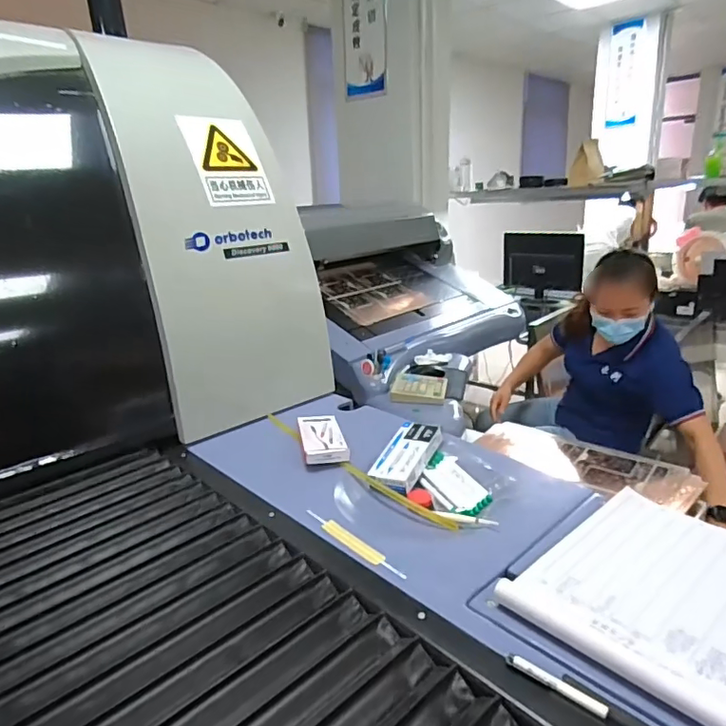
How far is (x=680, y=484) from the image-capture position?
1235 mm

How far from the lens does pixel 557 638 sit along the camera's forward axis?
0.522 meters

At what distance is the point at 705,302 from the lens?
2287mm

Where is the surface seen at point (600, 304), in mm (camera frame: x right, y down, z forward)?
(655, -161, 1491)

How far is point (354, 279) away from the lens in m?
2.241

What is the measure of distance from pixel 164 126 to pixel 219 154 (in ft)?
0.358

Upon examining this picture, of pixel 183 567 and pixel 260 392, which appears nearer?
pixel 183 567

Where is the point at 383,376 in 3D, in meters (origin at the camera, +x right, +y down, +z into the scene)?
(0.064, 0.043, 1.702)

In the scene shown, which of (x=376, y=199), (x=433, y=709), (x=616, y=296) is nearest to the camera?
(x=433, y=709)

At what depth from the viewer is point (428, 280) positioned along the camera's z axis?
2399 millimetres

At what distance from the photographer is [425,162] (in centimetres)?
268.2

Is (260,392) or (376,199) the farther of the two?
(376,199)

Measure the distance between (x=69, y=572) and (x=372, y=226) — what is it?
2.083 metres

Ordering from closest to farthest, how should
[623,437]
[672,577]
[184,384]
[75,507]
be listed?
[672,577]
[75,507]
[184,384]
[623,437]

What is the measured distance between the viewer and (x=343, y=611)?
23.14 inches

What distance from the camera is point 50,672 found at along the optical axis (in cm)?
53.3

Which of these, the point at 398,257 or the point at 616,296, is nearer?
the point at 616,296

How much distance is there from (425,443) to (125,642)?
498 millimetres

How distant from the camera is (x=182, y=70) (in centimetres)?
117.5

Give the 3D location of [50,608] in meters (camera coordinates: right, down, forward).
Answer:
(-0.361, 0.284, 0.625)

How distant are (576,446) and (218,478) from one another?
96.4 cm

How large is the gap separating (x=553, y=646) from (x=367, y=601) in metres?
0.194

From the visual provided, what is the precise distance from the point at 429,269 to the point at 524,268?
557mm
